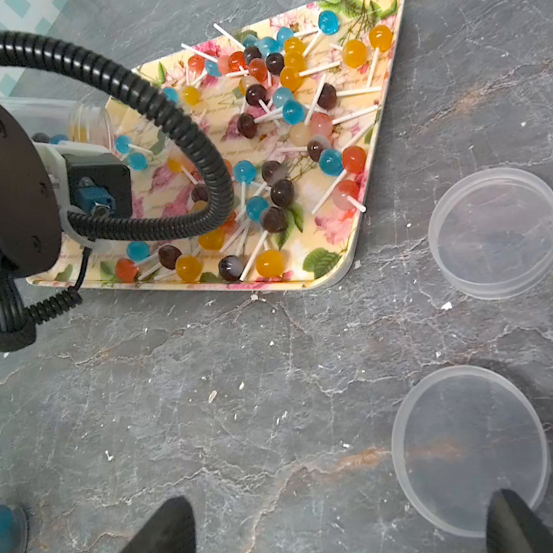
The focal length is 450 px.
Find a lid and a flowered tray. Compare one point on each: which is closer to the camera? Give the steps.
Lid: at (499, 218), depth ≈ 19.9 cm
Flowered tray: at (316, 243), depth ≈ 24.6 cm
Compare the depths: 19.9 < 24.6
Answer: lid
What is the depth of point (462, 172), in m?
0.226
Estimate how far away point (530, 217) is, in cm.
19.2
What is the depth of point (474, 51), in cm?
25.6
